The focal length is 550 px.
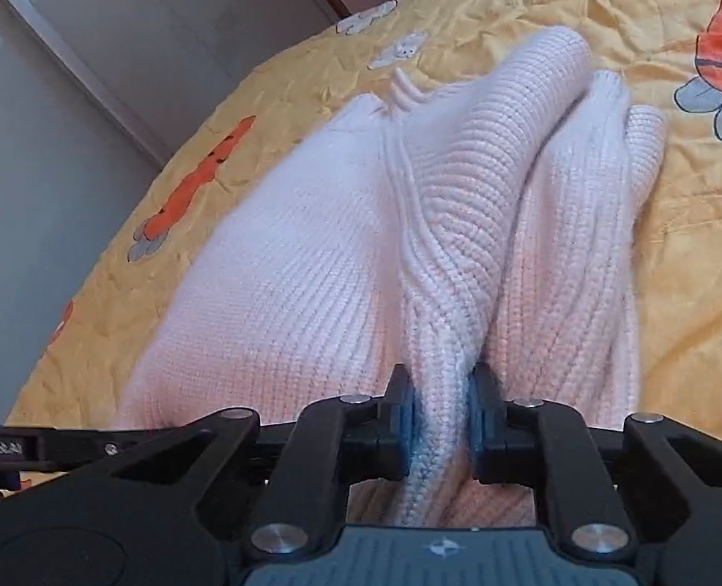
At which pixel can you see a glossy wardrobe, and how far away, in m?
(9, 18), 0.855 m

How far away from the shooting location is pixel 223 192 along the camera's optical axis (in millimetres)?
542

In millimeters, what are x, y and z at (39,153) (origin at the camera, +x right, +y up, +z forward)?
(-662, 261, 941)

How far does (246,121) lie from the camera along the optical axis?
2.185 feet

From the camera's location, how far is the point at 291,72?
697mm

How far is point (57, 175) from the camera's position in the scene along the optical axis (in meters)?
0.97

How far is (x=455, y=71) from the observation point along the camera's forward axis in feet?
1.32

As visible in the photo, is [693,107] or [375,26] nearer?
[693,107]

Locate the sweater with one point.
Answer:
(317, 260)

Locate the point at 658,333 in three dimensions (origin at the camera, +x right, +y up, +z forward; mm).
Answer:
(104, -16, 173)

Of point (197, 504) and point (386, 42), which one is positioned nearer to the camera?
point (197, 504)

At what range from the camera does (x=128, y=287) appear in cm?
55.4

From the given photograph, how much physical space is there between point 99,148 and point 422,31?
813 millimetres

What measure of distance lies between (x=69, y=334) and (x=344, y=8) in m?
1.35

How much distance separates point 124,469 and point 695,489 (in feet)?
0.27

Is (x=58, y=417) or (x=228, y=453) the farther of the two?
(x=58, y=417)

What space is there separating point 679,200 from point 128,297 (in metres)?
0.51

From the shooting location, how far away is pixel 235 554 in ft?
0.20

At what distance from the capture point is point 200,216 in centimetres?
54.7
